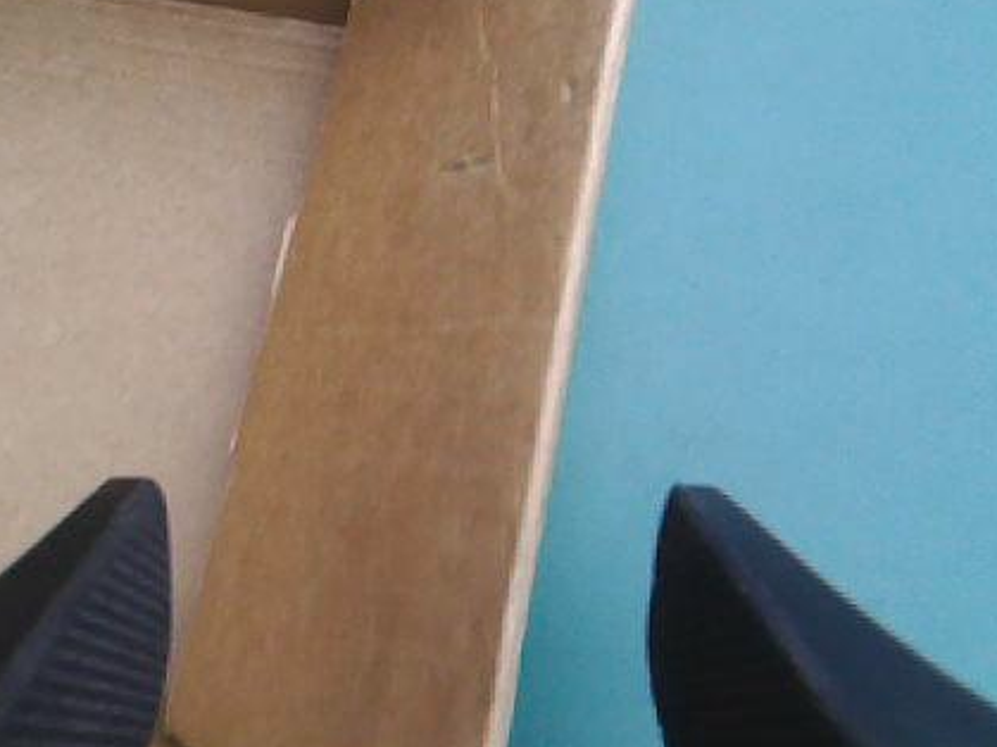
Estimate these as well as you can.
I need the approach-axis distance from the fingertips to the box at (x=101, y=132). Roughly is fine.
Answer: Roughly 0.21 meters ahead of the tips.
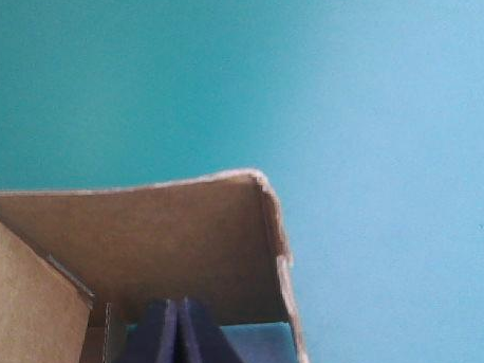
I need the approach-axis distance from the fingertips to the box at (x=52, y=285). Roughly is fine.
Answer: Roughly 0.11 meters ahead of the tips.
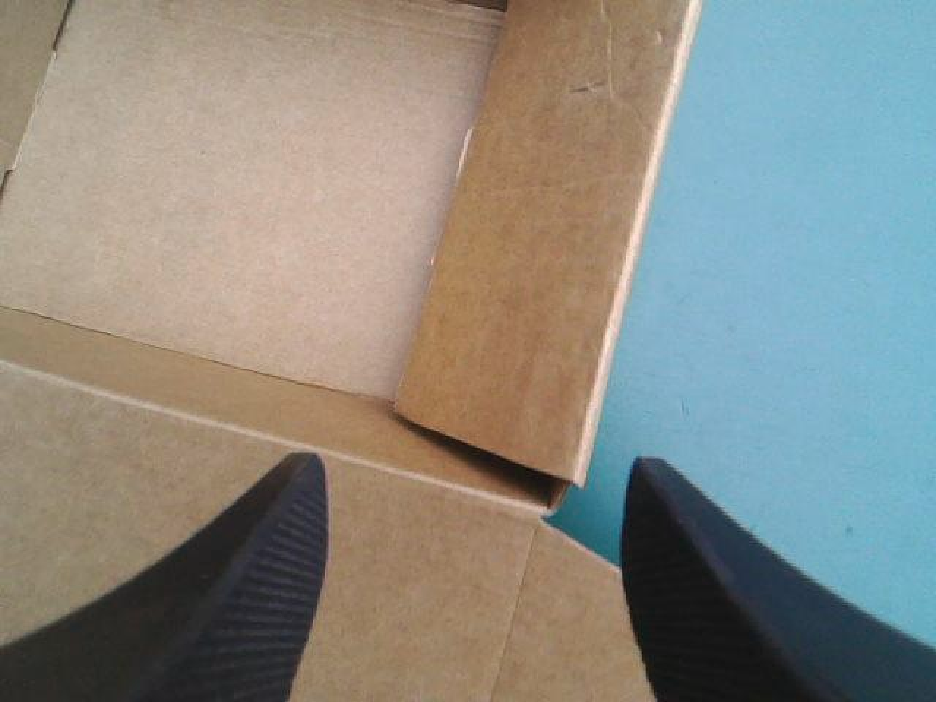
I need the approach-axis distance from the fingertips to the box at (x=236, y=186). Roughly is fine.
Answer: Roughly 0.22 meters ahead of the tips.
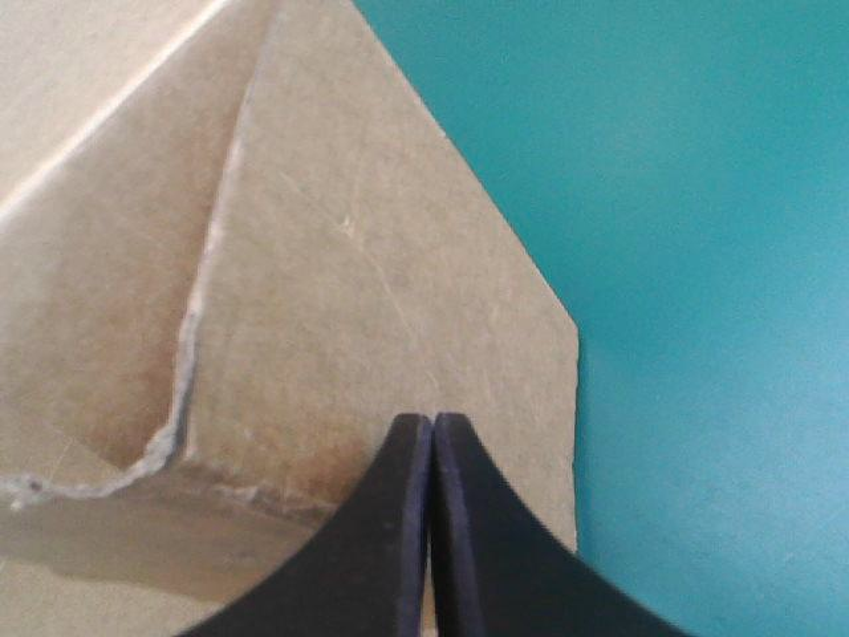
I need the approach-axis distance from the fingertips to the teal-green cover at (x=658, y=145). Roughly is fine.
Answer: Roughly 0.17 meters ahead of the tips.
